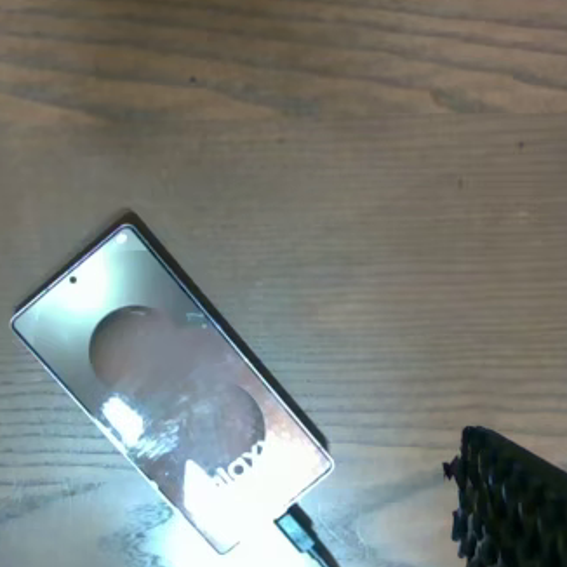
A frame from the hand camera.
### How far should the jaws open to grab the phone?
3.1 inches

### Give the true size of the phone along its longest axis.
6.4 inches

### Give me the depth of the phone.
10.7 inches

